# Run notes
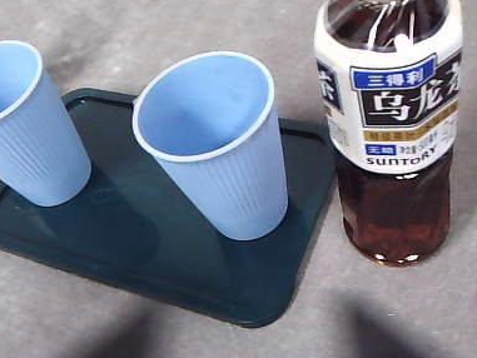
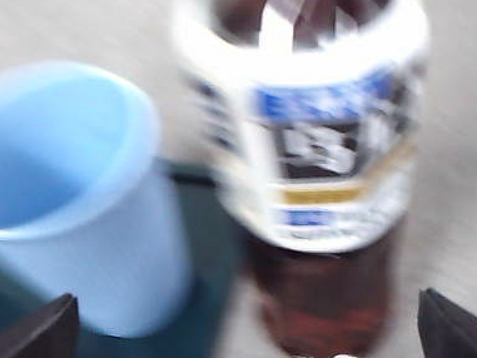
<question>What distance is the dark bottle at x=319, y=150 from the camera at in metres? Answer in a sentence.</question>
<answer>The estimated depth of the dark bottle at x=319, y=150 from the camera is 0.143 metres.</answer>
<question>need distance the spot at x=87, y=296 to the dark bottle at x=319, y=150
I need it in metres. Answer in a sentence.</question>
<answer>From the spot at x=87, y=296 to the dark bottle at x=319, y=150 it is 0.127 metres.</answer>
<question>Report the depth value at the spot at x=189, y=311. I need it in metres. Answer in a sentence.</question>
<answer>The spot at x=189, y=311 has a depth from the camera of 0.273 metres.</answer>
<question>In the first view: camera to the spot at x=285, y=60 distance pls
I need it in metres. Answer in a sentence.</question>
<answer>Looking through the camera, the spot at x=285, y=60 is about 0.473 metres away.</answer>
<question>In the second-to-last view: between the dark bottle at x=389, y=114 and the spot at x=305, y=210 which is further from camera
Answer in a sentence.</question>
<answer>Between the dark bottle at x=389, y=114 and the spot at x=305, y=210, the more distant from the lens is the spot at x=305, y=210.</answer>
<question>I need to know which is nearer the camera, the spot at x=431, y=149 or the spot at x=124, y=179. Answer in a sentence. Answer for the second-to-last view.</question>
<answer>Between the spot at x=431, y=149 and the spot at x=124, y=179, the lens is nearest to the spot at x=431, y=149.</answer>
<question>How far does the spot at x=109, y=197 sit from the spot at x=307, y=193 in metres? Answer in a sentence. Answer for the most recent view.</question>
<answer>A string stretched from the spot at x=307, y=193 to the spot at x=109, y=197 would measure 0.069 metres.</answer>
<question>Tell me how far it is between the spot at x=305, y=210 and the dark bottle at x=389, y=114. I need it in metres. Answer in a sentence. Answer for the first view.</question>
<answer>The spot at x=305, y=210 and the dark bottle at x=389, y=114 are 0.150 metres apart.</answer>
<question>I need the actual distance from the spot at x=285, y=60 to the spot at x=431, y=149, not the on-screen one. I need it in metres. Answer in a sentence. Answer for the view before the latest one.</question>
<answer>The spot at x=285, y=60 and the spot at x=431, y=149 sit about 0.232 metres from each other.</answer>
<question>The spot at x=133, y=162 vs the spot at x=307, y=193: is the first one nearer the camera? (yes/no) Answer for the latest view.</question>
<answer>No.</answer>
